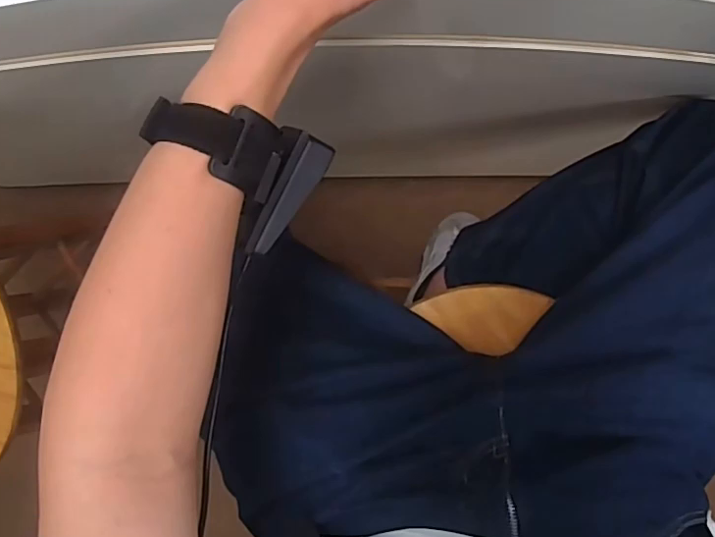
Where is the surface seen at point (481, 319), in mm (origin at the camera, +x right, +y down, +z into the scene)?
(108, 46, 523)

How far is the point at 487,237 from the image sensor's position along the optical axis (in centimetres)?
71.7

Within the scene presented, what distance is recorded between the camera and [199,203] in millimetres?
254

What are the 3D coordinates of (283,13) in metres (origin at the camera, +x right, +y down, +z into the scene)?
(-0.036, -0.119, 0.265)

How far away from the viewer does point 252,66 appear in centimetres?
26.1

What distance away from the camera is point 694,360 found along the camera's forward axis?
430mm

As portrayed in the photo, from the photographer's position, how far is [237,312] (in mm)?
523

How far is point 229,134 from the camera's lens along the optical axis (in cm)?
26.0

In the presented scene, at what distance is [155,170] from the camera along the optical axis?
25.2 centimetres

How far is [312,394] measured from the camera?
17.81 inches

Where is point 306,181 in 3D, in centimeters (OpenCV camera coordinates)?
(-2.7, -4.5, 31.4)

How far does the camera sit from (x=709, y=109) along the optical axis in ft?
1.701
